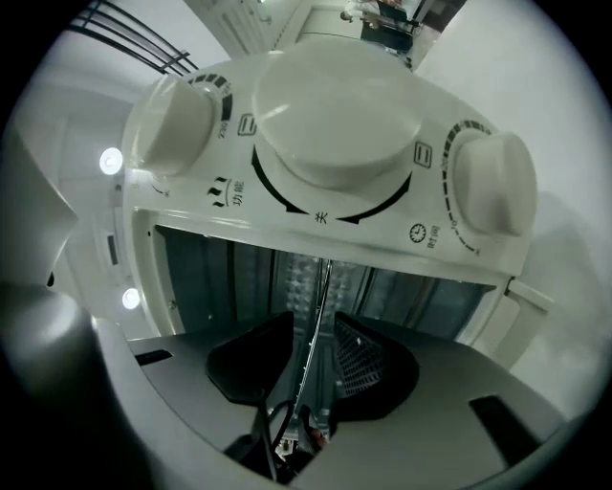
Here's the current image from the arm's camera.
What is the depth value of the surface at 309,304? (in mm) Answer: It's about 319 mm away.
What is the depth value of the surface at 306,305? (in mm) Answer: It's about 320 mm away.
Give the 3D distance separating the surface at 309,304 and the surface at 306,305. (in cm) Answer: About 0.7 cm.
